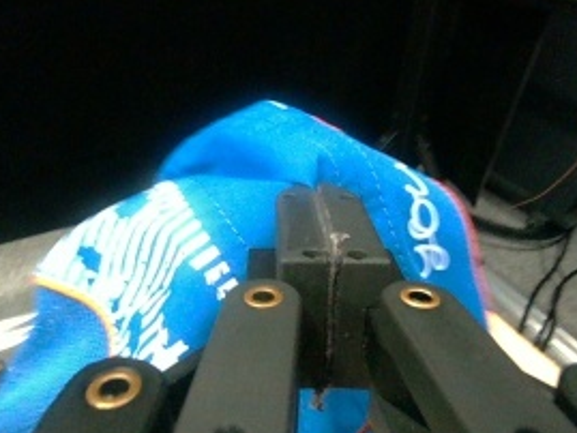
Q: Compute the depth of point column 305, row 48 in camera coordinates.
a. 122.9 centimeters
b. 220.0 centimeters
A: a.
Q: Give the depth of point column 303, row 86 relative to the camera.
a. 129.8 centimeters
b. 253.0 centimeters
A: a.
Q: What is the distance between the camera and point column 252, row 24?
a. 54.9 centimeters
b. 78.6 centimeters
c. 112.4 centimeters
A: c.
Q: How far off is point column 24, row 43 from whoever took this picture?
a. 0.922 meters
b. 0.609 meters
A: a.
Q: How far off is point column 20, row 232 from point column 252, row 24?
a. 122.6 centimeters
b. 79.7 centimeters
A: b.
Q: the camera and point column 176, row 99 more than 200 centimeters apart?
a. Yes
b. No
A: b.
